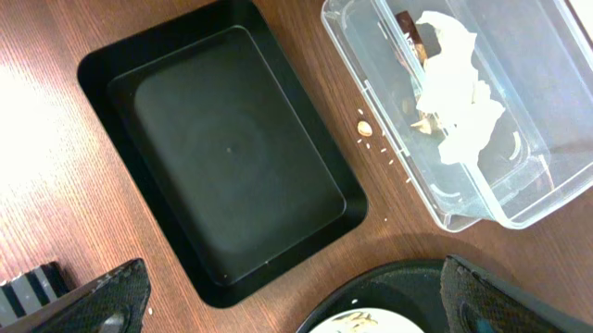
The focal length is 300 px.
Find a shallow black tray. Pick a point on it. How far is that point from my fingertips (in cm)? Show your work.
Where the fingertips would meet: pixel (294, 273), depth ≈ 9.5 cm
Shallow black tray: pixel (250, 188), depth ≈ 32.9 cm
Ahead = object depth - fingertip depth = 32.9 - 9.5 = 23.4 cm
Right of the fingertips ≈ -5.0 cm
Down from the fingertips ≈ -1.0 cm
Distance = sqrt(ahead^2 + right^2 + down^2) = sqrt(23.4^2 + (-5.0)^2 + (-1.0)^2) = 23.9 cm
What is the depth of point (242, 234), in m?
0.322
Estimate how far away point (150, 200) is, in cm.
29.2
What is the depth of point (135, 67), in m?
0.320
